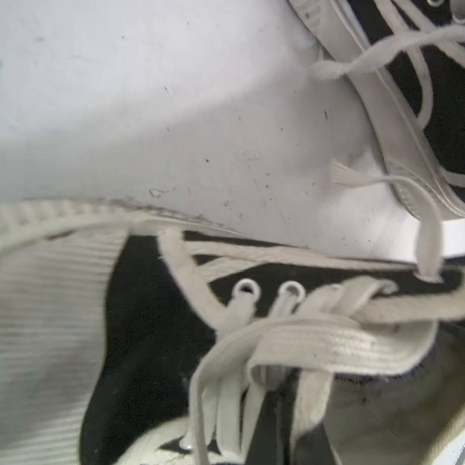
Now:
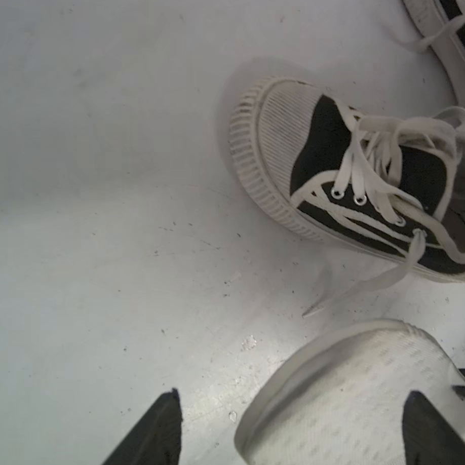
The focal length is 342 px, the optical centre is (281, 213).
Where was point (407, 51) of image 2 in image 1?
[297, 66]
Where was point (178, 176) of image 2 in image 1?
out of view
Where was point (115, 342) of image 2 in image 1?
out of view
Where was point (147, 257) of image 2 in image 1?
out of view
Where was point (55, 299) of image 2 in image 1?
out of view
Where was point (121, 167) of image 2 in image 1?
out of view
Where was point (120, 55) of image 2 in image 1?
out of view
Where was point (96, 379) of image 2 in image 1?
out of view
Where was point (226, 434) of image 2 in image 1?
out of view
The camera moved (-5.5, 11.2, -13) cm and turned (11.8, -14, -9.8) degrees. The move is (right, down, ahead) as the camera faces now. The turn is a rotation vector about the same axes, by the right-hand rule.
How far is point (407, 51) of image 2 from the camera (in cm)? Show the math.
In image 1: (297, 66)
Lens distortion: small, but non-square pixels can throw off triangulation
Depth by eye ≈ 31.1 cm
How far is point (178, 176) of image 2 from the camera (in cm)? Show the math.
In image 1: out of view, so can't triangulate
Depth by eye ≈ 23.2 cm
